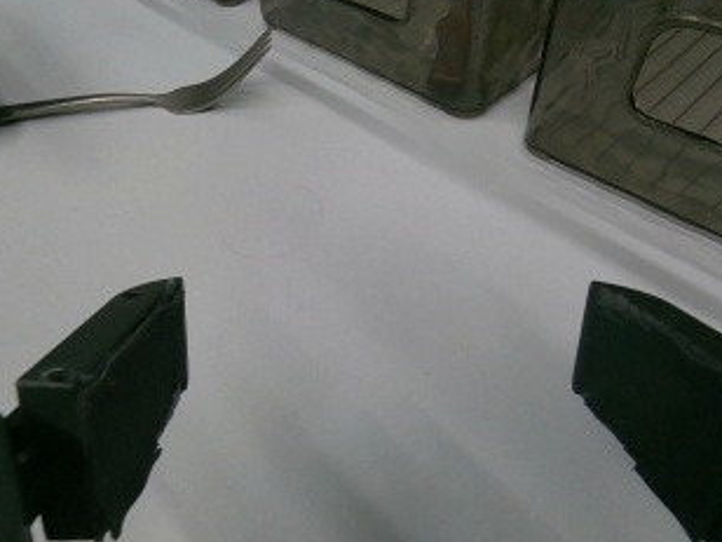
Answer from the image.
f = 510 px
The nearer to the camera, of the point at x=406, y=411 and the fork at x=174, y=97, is the point at x=406, y=411.
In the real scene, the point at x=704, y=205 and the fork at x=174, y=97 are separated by 9 inches, point to point.
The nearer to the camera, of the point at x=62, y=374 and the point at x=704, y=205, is the point at x=62, y=374.
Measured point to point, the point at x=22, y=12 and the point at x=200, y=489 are 14 inches apart.
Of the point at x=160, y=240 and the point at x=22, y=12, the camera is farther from the point at x=22, y=12.
